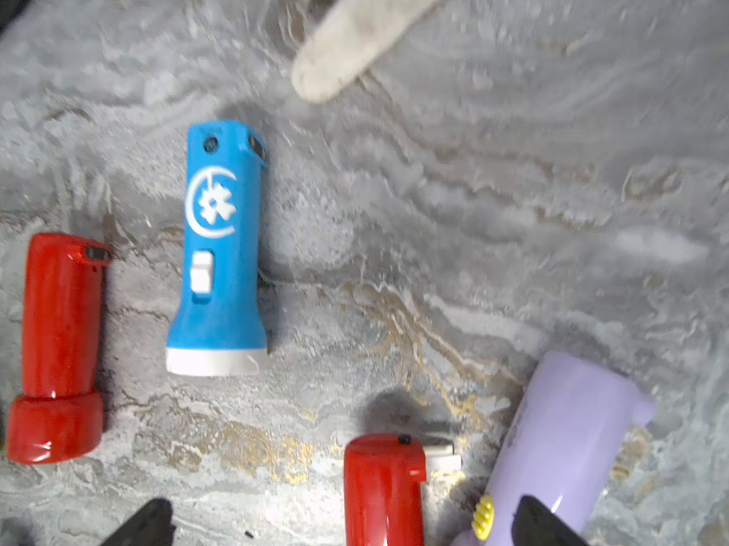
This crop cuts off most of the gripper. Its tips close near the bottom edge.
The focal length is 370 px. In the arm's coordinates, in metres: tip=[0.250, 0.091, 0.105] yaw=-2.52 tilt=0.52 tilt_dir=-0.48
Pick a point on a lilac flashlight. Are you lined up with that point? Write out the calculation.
Lilac flashlight: at (563, 444)
Spot straight below the gripper: (395, 414)
Gap right in the image: about 0.071 m
Gap up in the image: about 0.002 m
Image right, in the arm's axes = (cos(yaw), sin(yaw)) = (cos(-2.52), sin(-2.52)) = (-0.813, -0.582)
Image up, in the arm's axes = (-sin(yaw), cos(yaw)) = (0.582, -0.813)
Move = gap right * image right + gap up * image up = 0.071 * (-0.813, -0.582) + 0.002 * (0.582, -0.813) = (-0.057, -0.043) m
Goal = tip + move = (0.250, 0.091) + (-0.057, -0.043) = (0.193, 0.048) m
Distance to move = sqrt((-0.057)^2 + (-0.043)^2) = 0.071 m
Lined up (within 0.02 m)? 0.071 >= 0.02, so no
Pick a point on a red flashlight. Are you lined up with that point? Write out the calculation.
Red flashlight: at (385, 529)
Spot straight below the gripper: (395, 414)
Gap right in the image: about -0.001 m
Gap up in the image: about -0.040 m
Image right, in the arm's axes = (cos(yaw), sin(yaw)) = (cos(-2.52), sin(-2.52)) = (-0.813, -0.582)
Image up, in the arm's axes = (-sin(yaw), cos(yaw)) = (0.582, -0.813)
Move = gap right * image right + gap up * image up = -0.001 * (-0.813, -0.582) + (-0.040) * (0.582, -0.813) = (-0.022, 0.033) m
Goal = tip + move = (0.250, 0.091) + (-0.022, 0.033) = (0.228, 0.124) m
Distance to move = sqrt((-0.022)^2 + 0.033^2) = 0.040 m
Lined up (within 0.02 m)? 0.040 >= 0.02, so no
